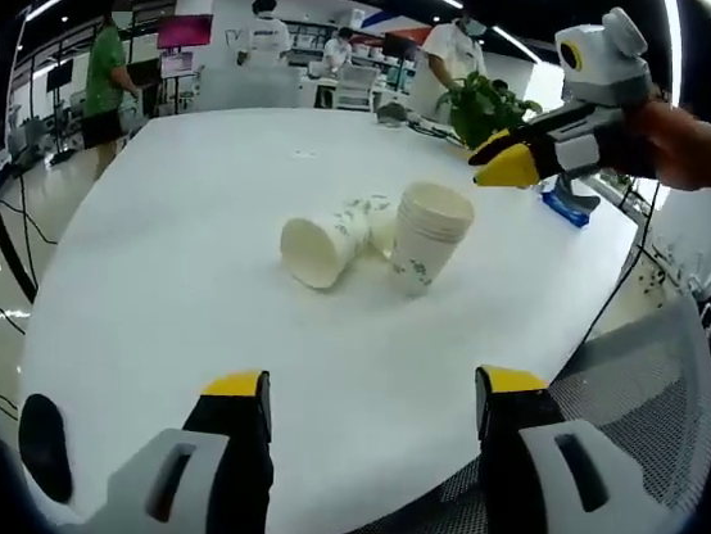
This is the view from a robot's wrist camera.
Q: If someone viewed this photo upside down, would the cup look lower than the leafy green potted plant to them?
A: No.
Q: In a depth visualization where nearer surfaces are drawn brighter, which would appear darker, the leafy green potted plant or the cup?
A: The leafy green potted plant.
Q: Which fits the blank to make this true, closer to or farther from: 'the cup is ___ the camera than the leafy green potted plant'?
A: Closer to.
